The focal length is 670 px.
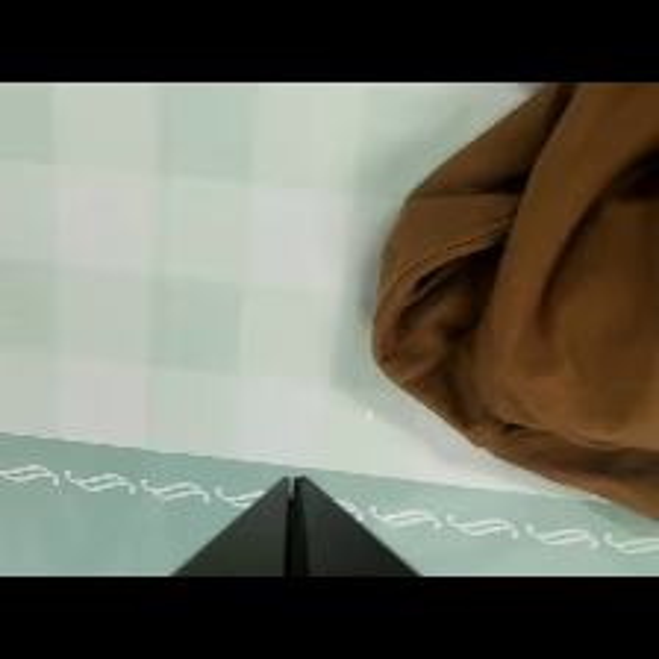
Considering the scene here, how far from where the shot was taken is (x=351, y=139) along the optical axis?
26.8 cm

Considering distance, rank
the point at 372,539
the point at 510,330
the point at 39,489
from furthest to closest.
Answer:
the point at 39,489 > the point at 510,330 > the point at 372,539

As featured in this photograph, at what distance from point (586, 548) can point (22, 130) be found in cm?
31.2

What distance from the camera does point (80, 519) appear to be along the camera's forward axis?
331 millimetres

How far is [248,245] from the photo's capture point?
0.283m

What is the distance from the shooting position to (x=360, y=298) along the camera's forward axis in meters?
0.288

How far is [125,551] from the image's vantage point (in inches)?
13.21

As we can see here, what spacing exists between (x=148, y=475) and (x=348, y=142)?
176mm

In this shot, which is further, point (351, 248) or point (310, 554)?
point (351, 248)

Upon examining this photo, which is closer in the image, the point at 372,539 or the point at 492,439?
the point at 372,539

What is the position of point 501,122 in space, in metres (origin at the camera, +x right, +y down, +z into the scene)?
(0.083, -0.094, 0.260)

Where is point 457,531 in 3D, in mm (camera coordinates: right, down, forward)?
(82, 79, 322)

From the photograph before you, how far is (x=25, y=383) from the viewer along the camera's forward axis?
30.9 centimetres

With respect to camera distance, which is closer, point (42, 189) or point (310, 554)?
point (310, 554)

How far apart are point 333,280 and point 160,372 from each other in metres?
0.088

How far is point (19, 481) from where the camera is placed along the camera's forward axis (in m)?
0.326

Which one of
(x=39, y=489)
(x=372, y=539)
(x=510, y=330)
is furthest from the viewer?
(x=39, y=489)

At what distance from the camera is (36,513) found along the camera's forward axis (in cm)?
33.1

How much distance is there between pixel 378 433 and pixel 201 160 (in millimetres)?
142

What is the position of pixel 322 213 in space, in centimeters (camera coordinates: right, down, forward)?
(1.5, -6.3, 27.8)

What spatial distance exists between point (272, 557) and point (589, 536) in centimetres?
23.5

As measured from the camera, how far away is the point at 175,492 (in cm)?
32.4

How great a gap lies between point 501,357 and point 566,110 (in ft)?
0.289
